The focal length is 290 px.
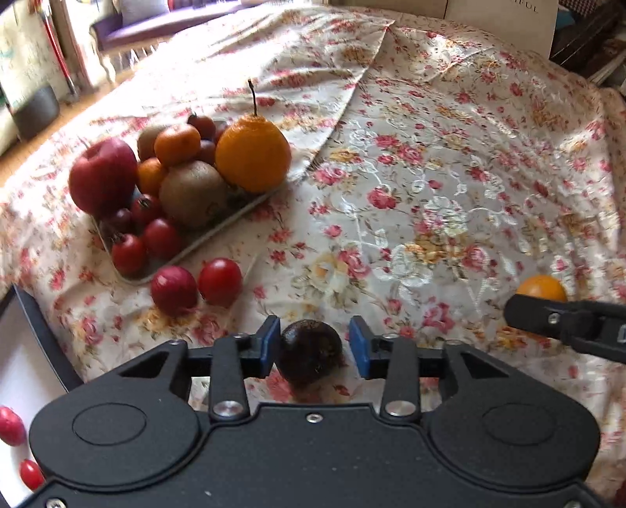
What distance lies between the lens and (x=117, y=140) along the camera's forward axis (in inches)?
8.19

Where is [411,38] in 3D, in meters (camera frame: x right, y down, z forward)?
(0.200, -0.457, 0.466)

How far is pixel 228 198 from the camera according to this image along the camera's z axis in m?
0.230

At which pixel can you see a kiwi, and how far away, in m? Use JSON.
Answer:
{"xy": [194, 194], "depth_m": 0.213}

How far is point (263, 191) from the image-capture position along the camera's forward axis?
24.8 centimetres

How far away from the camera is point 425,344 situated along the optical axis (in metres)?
0.183

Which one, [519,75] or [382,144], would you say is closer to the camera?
[382,144]

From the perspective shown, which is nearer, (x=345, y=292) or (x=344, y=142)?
(x=345, y=292)

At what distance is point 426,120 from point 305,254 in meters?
0.250

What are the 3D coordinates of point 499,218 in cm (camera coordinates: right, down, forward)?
(17.6, -3.5, 24.1)

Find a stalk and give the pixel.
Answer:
[255,103]

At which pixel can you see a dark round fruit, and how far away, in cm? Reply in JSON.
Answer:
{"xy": [310, 357], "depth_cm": 15.7}

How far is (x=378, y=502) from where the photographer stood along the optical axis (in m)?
0.035

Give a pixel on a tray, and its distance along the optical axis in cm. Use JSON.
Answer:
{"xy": [203, 238], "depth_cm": 22.7}

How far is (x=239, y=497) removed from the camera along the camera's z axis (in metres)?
0.036

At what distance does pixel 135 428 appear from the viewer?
0.151ft

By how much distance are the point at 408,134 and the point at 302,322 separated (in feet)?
0.819

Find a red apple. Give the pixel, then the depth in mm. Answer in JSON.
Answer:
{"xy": [103, 181], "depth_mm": 197}

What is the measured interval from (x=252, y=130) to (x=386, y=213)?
131mm

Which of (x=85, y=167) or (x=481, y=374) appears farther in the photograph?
(x=85, y=167)

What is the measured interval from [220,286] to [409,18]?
2.547 feet

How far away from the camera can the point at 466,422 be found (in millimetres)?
51

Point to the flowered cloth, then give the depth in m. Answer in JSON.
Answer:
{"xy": [430, 188], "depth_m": 0.254}
